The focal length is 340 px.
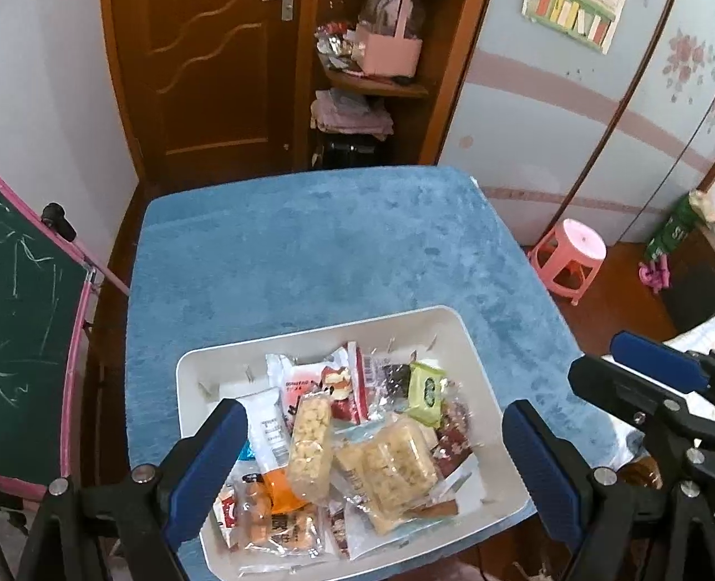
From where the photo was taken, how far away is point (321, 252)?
524mm

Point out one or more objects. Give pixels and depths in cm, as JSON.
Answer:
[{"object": "wooden door", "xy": [218, 45], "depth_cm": 108.9}, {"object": "blue table cloth", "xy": [318, 245], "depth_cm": 53.2}, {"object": "white tray", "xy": [319, 336], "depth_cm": 36.5}, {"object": "small green packet", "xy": [426, 389], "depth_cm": 37.3}]

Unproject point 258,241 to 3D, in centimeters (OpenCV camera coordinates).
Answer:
(-15.8, -7.9, 52.5)

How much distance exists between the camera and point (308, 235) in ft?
1.781

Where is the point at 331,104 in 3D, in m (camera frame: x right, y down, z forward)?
(-0.110, -0.752, 1.232)

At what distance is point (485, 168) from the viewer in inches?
45.23

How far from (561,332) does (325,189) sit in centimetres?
48.9

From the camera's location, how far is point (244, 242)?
0.522m

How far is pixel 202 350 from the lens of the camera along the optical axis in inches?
12.72

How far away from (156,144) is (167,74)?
389 mm

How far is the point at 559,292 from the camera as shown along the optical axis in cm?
139.3

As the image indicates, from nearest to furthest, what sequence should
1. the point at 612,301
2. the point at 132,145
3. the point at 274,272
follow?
the point at 274,272
the point at 132,145
the point at 612,301

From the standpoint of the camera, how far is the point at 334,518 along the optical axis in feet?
0.945

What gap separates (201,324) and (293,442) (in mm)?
244

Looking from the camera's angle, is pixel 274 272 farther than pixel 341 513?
Yes

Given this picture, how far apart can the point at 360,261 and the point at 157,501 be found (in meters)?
0.474

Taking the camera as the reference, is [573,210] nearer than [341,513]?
No

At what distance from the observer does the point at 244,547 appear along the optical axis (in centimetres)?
25.2
